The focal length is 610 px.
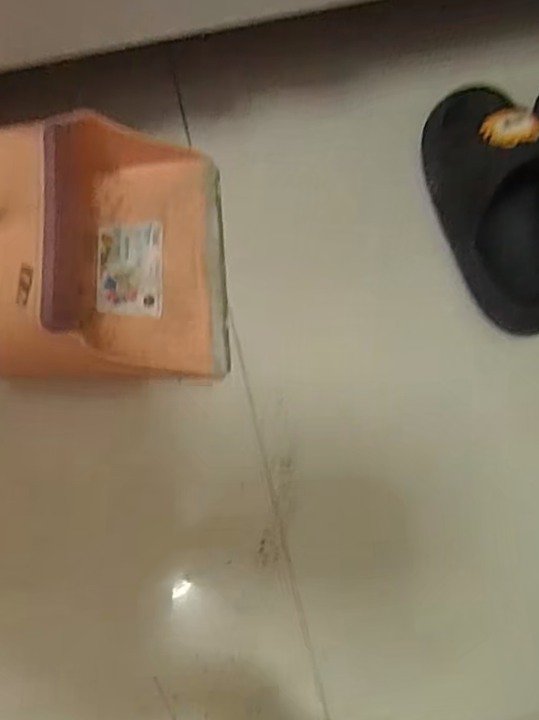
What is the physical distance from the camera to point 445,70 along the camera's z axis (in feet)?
2.498

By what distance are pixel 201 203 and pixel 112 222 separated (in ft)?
0.331

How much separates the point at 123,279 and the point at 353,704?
49.6 centimetres

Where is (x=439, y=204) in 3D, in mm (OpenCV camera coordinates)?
(189, -171, 689)

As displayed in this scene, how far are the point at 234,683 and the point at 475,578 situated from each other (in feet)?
0.868

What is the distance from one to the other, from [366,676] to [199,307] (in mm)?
414

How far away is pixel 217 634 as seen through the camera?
583 millimetres

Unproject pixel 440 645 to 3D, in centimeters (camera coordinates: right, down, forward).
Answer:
(17.1, 28.5, 59.3)

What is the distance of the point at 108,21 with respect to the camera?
1.979ft

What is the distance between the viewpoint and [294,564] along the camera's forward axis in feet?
2.045

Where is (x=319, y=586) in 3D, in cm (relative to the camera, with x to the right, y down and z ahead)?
(5.2, 23.3, 61.7)

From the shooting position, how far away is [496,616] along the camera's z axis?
601 mm

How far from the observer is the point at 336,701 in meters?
0.570

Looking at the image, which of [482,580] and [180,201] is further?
[180,201]

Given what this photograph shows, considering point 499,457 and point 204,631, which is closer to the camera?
point 204,631

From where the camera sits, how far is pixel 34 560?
24.31 inches

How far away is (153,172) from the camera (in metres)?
0.697

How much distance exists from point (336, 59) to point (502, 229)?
28.9cm

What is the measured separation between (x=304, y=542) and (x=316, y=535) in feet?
0.049

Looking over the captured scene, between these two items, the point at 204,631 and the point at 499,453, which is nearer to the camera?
the point at 204,631

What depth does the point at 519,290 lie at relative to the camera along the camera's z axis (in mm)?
672
